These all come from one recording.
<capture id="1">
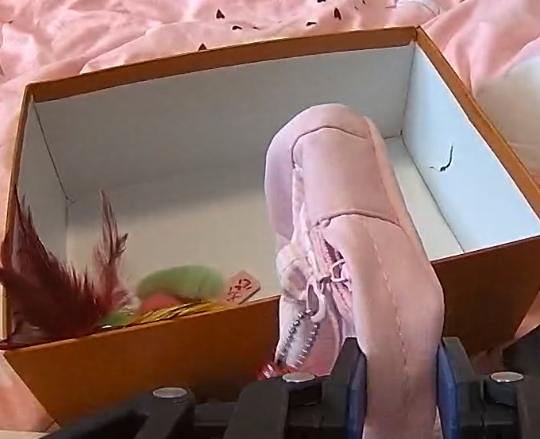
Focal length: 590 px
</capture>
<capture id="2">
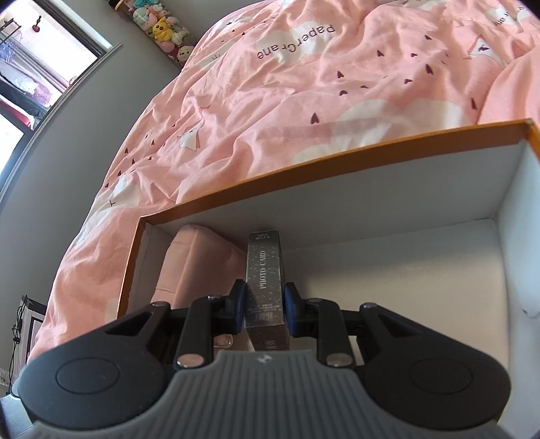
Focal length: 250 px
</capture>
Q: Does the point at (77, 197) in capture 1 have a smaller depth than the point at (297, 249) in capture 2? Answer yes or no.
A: No
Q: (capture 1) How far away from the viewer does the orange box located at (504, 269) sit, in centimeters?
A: 30.2 centimeters
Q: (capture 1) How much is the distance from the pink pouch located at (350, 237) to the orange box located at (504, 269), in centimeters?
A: 18.2 centimeters
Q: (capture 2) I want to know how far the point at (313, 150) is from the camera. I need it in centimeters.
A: 25.7 centimeters
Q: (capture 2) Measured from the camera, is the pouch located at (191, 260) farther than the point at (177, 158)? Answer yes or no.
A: No
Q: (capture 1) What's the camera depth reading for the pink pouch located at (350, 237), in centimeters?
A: 15.5 centimeters
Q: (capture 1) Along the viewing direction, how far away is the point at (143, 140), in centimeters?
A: 45.2 centimeters
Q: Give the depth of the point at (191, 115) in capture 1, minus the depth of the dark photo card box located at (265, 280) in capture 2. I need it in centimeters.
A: 30.3 centimeters
